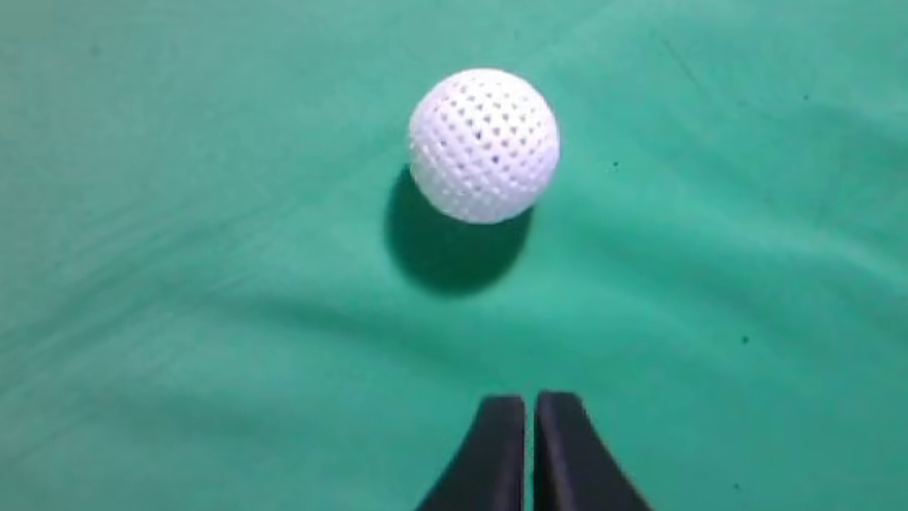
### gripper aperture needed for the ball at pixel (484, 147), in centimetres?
Around 3.9 cm across.

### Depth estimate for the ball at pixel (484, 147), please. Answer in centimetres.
Roughly 19.7 cm from the viewpoint.

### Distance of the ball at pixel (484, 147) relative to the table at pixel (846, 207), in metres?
Estimated: 0.117 m.

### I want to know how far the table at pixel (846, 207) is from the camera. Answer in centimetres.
The table at pixel (846, 207) sits about 24.2 cm away.

